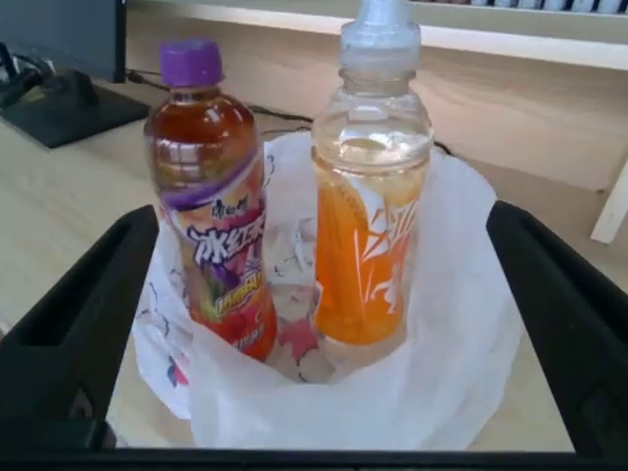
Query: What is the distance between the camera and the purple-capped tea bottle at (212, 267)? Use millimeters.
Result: 242mm
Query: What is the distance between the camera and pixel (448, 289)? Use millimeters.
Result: 283mm
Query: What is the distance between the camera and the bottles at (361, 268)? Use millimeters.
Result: 263mm
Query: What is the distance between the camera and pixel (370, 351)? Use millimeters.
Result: 299mm
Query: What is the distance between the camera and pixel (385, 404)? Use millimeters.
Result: 222mm
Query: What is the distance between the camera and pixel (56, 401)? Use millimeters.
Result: 66mm
